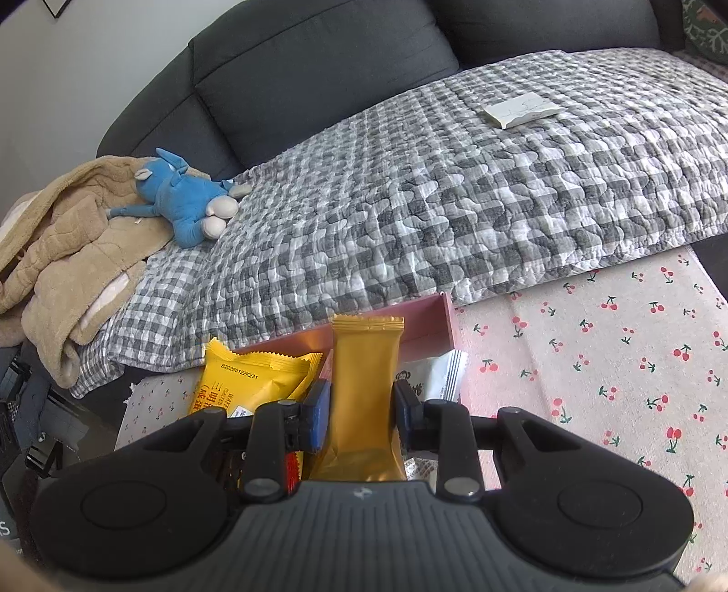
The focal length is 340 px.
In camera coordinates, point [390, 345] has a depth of 135 millimeters.
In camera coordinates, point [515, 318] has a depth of 256 millimeters.
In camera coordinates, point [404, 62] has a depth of 554 millimeters.
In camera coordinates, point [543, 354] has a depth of 225 millimeters.
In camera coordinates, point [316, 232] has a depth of 358 millimeters.
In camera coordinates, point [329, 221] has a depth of 359 millimeters.
